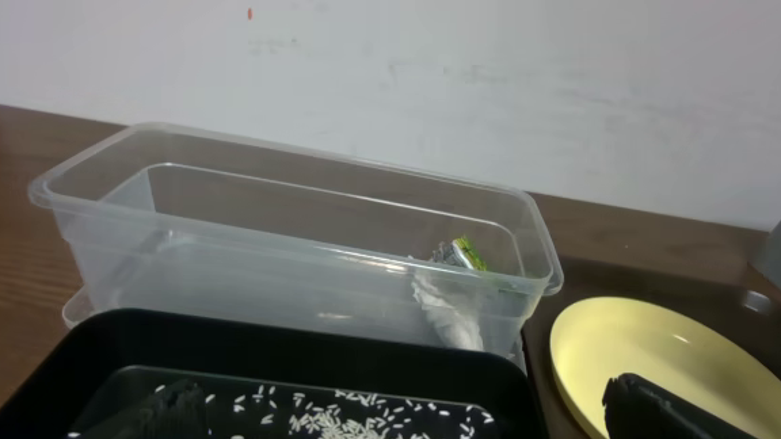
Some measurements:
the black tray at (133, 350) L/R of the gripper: left
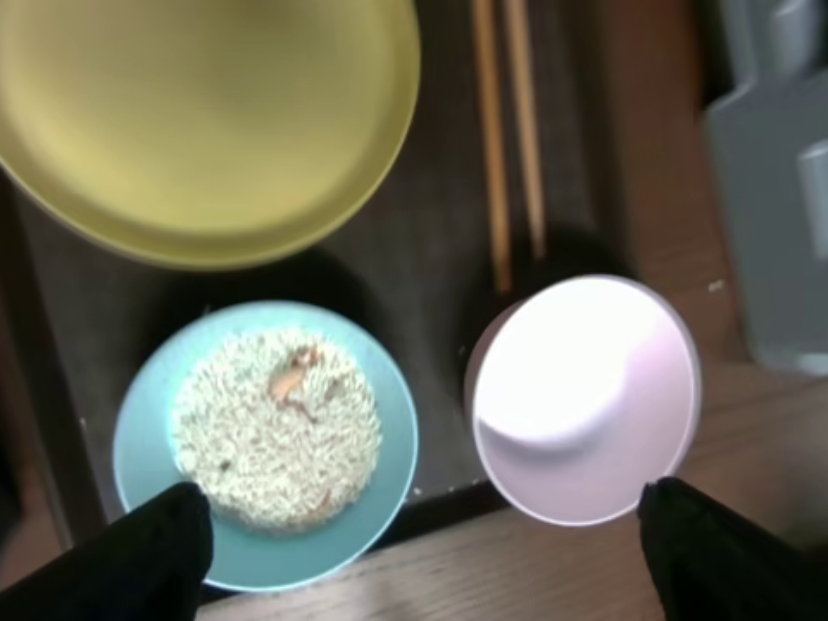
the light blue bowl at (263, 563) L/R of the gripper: left
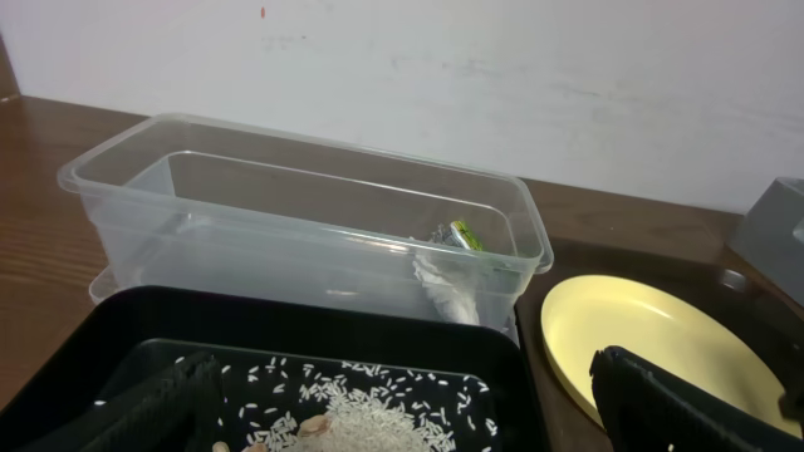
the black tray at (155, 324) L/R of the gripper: left
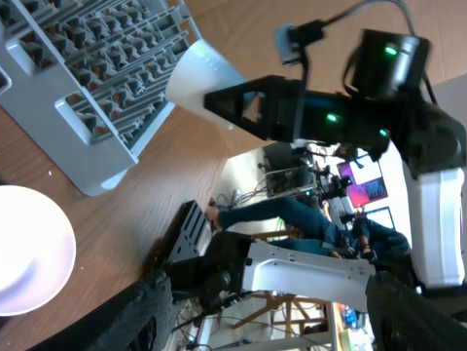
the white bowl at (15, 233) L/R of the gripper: left
